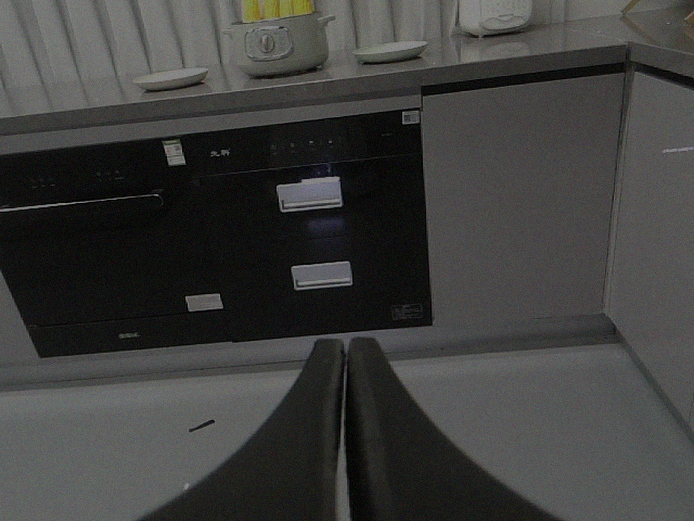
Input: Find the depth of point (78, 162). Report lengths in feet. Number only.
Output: 4.5
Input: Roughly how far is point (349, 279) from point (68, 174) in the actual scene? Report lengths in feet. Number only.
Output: 2.5
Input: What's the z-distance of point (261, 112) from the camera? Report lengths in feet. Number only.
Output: 4.2
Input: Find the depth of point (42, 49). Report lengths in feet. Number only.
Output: 6.0
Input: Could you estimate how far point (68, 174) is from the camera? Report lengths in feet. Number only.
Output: 4.5
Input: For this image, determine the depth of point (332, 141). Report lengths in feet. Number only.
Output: 4.3
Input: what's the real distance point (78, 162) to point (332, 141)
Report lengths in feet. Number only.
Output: 2.1
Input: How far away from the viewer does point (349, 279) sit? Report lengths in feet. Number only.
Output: 4.9
